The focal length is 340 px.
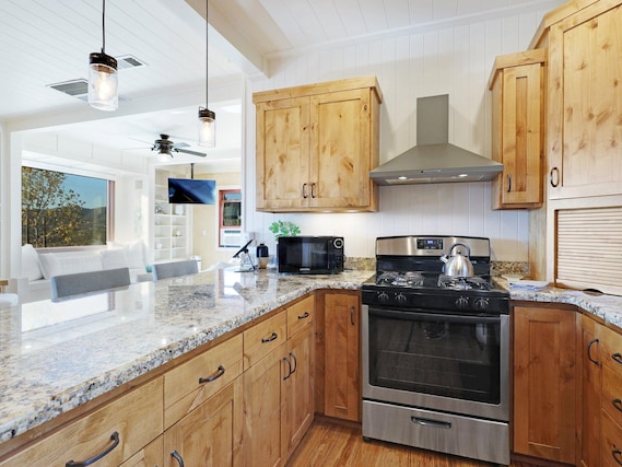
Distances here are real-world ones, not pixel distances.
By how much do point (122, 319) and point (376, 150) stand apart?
2.02 metres

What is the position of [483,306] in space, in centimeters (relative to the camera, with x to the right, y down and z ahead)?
(92, 39, 181)

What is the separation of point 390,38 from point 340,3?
0.58m

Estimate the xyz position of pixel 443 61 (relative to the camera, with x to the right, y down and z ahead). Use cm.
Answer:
(99, -129, 256)

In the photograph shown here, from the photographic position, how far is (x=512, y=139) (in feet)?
6.95

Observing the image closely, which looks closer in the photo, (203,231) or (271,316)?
(271,316)

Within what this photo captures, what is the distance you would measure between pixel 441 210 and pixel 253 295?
1.65 meters

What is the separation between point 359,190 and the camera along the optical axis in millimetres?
2429

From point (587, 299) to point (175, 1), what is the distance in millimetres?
2737

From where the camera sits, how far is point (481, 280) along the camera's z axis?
2144 millimetres

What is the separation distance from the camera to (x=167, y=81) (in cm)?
344

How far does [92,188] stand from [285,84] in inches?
189

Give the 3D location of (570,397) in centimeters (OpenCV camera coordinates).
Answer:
(132, 84, 174)

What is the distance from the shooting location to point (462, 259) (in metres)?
2.13

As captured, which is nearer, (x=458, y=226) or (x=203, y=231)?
(x=458, y=226)

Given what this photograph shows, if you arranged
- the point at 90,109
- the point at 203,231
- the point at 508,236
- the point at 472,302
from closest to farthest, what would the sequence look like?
the point at 472,302
the point at 508,236
the point at 90,109
the point at 203,231

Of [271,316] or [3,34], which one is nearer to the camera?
[271,316]

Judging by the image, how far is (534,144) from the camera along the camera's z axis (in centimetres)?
207

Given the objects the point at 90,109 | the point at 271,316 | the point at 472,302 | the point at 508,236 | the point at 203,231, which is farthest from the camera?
the point at 203,231

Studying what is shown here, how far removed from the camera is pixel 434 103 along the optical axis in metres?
2.43

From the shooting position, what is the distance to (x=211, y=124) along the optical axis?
2.25m

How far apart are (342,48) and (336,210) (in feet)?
4.50

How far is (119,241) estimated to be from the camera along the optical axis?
644 centimetres
